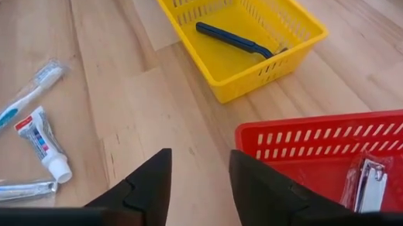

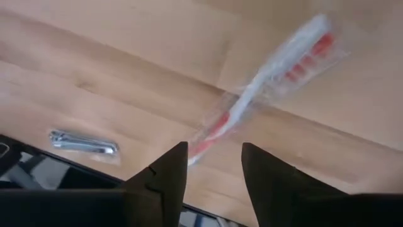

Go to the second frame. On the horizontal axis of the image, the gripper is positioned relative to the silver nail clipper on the right.
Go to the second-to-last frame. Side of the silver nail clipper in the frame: right.
